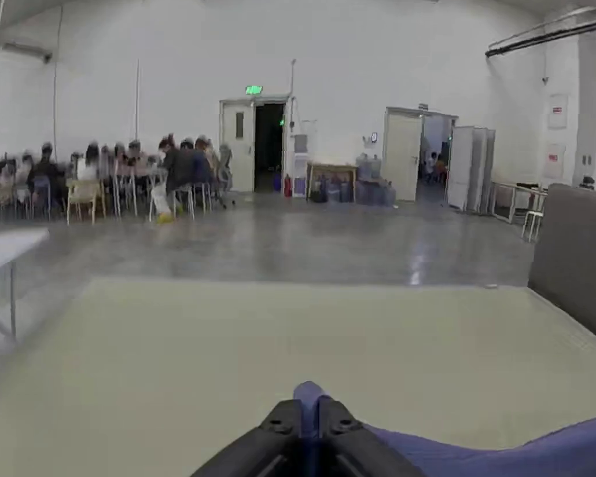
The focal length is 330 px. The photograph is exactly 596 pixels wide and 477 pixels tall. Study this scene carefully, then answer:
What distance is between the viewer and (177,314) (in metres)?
1.025

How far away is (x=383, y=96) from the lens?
666.2cm

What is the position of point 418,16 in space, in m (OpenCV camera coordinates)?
(2.665, -5.139, 6.123)

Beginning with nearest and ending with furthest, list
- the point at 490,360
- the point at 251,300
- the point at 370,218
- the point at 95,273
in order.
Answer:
the point at 490,360, the point at 251,300, the point at 95,273, the point at 370,218

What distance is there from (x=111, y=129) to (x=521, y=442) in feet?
27.395

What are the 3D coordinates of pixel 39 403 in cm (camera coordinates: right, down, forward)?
(-61.7, 37.2, 55.1)

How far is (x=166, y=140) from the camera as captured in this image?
4.492 metres

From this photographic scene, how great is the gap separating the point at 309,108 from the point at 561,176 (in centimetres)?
610.5

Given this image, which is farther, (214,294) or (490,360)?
(214,294)

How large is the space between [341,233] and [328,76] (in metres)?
4.083

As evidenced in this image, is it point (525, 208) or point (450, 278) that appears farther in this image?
point (525, 208)

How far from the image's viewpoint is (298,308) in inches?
43.22

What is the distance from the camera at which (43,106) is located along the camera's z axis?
632.6cm

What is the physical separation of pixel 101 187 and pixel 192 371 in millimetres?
5036

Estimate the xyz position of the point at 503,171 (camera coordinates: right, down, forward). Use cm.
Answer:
(500.3, -174.7, 697.3)

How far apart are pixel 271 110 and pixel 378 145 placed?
2.466 m

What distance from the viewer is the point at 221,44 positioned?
20.711 ft

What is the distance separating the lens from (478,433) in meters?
0.534

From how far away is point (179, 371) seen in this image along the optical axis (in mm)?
740

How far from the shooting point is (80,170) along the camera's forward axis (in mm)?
4314

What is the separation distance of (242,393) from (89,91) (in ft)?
27.633

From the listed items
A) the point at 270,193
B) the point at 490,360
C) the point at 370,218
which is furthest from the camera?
the point at 270,193

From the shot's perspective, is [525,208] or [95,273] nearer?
[95,273]
